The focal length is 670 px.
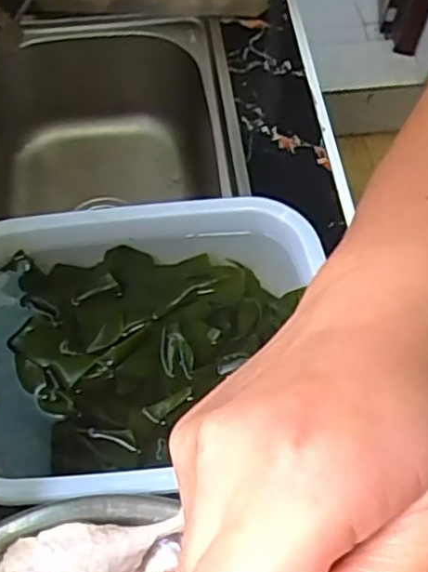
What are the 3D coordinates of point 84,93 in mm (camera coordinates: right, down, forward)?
(-190, -279, 993)

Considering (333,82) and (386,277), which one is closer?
(386,277)

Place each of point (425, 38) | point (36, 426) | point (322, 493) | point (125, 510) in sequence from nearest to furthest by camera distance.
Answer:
point (322, 493)
point (125, 510)
point (36, 426)
point (425, 38)

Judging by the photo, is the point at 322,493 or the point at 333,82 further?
the point at 333,82

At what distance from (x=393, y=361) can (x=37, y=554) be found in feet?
1.019

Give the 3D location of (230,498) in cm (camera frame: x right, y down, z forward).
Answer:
(0.4, 5.0, 15.6)

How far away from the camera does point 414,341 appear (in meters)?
0.186

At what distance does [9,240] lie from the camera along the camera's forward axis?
577 millimetres

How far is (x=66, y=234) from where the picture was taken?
0.591 meters

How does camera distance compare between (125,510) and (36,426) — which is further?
(36,426)

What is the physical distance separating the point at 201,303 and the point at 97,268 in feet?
0.339

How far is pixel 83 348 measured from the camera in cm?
55.0

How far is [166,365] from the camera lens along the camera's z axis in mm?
545

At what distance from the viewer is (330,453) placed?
15.0 cm

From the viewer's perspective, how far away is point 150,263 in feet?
2.081

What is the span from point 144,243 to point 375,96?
4.408 feet

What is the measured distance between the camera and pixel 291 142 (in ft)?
2.697

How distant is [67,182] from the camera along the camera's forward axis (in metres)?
0.991

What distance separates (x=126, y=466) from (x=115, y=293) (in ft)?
0.503

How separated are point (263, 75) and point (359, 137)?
101.1cm

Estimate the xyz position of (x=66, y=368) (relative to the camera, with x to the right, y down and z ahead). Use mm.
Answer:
(-119, 67, 530)

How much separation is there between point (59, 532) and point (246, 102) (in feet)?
1.969

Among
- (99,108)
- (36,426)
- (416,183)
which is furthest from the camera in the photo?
(99,108)
